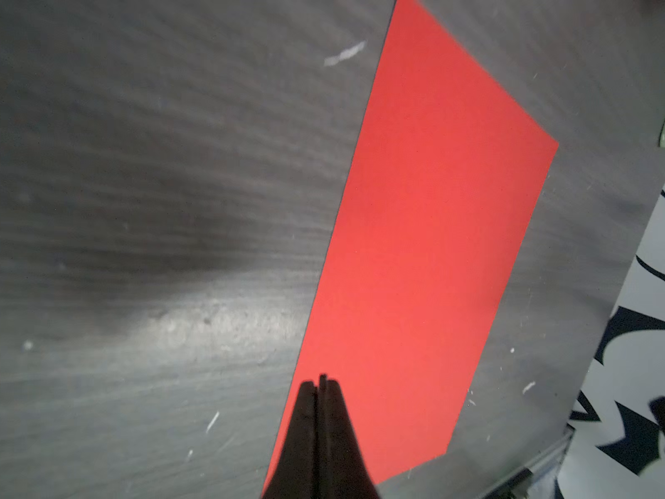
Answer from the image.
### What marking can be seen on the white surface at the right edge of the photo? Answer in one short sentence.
It has bold, curved black shapes on it.

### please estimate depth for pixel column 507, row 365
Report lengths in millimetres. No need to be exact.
331

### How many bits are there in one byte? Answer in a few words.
Eight bits

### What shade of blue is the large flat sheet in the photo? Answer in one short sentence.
The large flat sheet is not blue; it is bright red.

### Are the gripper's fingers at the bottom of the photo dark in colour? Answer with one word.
Yes

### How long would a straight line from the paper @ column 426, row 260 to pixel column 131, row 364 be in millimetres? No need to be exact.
173

